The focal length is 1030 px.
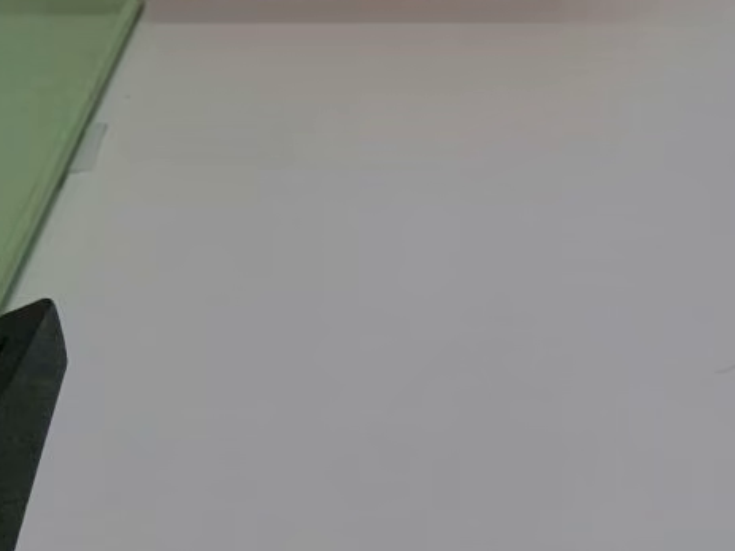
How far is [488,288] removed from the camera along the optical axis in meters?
0.29

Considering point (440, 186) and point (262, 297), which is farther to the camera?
point (440, 186)

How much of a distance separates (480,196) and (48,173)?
135mm

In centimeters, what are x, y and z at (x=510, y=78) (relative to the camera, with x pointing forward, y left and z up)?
(38.6, -5.2, 7.1)

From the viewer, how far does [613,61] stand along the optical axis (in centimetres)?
39.7

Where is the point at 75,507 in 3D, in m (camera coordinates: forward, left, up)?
(0.229, 0.066, -0.053)

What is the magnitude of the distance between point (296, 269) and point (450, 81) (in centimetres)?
12.1

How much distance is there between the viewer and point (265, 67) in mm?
391

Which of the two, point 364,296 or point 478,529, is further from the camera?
point 364,296

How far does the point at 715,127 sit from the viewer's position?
359 mm

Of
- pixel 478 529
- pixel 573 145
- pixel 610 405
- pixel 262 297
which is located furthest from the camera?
pixel 573 145

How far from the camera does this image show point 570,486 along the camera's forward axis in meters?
0.23

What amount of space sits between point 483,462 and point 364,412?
0.03 meters

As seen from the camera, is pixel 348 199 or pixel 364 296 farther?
pixel 348 199

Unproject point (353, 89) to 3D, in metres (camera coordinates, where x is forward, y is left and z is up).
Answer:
(0.379, 0.005, 0.066)

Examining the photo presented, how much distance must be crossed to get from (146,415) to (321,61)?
18.7 cm

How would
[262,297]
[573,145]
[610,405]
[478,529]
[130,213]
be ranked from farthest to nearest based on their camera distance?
[573,145] → [130,213] → [262,297] → [610,405] → [478,529]

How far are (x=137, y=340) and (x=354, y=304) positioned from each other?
5.9cm

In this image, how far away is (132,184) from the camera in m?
0.33

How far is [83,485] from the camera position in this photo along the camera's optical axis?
0.23 metres

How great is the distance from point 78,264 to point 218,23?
0.531 ft

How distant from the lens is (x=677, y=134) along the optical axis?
13.99 inches

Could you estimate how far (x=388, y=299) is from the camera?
0.29 meters
